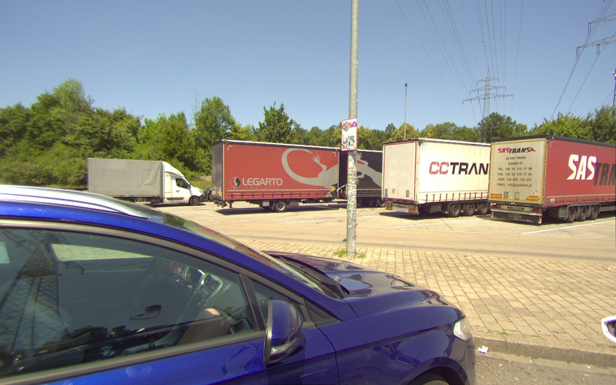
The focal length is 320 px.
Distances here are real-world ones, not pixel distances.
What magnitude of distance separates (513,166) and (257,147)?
13261 millimetres

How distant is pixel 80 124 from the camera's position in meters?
35.6

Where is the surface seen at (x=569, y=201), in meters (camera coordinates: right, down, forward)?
(12.87, 0.34, 15.68)

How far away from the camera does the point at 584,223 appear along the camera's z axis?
1464cm

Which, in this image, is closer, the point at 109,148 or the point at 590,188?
the point at 590,188

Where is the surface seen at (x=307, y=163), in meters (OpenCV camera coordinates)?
(-0.19, -1.89, 19.95)

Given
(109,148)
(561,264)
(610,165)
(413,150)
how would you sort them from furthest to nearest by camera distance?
(109,148), (610,165), (413,150), (561,264)

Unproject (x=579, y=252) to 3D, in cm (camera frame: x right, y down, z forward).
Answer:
(652, 135, 766)

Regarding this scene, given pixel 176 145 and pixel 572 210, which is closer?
pixel 572 210

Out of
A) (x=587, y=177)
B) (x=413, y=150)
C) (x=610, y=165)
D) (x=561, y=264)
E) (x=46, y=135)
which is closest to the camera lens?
(x=561, y=264)

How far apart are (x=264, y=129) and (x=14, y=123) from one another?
29233 mm

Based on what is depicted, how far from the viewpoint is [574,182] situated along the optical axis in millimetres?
15917

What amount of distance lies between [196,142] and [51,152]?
630 inches

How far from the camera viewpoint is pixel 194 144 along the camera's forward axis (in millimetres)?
44839

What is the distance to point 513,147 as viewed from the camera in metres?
15.3

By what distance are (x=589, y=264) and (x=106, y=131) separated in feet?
141

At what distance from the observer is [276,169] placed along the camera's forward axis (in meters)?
18.9

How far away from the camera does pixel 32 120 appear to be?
38.3 meters

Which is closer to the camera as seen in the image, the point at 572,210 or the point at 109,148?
the point at 572,210

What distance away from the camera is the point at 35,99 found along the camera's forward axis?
42288 millimetres

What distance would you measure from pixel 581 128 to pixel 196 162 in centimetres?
4553

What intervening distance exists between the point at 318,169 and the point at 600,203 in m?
17.9

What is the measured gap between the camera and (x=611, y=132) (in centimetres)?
3500
